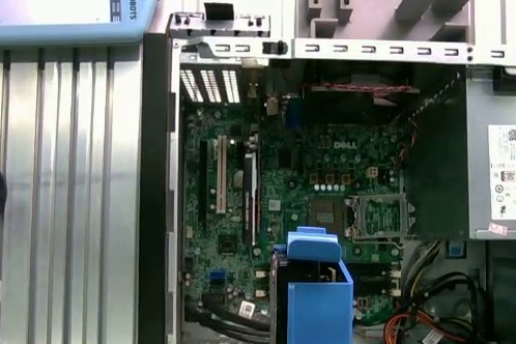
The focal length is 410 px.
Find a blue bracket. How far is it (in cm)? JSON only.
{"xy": [318, 305], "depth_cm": 12.1}
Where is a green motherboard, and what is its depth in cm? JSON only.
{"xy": [331, 177], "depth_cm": 46.1}
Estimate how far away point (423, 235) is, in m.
0.421
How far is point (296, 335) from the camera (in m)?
0.121
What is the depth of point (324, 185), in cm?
46.1
